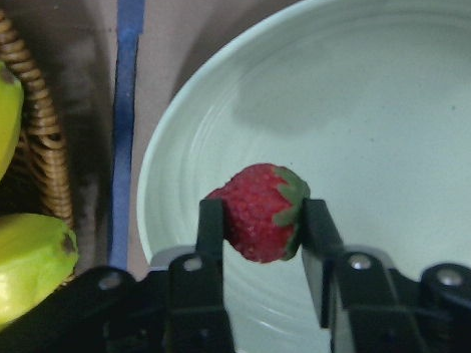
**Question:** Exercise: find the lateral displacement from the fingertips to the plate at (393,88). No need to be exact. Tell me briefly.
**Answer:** Looks like 5 centimetres right.

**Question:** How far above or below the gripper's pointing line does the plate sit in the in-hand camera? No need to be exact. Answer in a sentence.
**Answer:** That's 4 centimetres up, gripper frame.

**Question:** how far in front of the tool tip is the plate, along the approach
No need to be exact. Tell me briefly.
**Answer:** 2 centimetres or so.

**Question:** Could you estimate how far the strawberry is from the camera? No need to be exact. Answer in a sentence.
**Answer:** It's about 14 centimetres away.

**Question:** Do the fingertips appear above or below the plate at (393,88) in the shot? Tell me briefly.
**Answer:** In the shot, the fingertips are below the plate at (393,88).

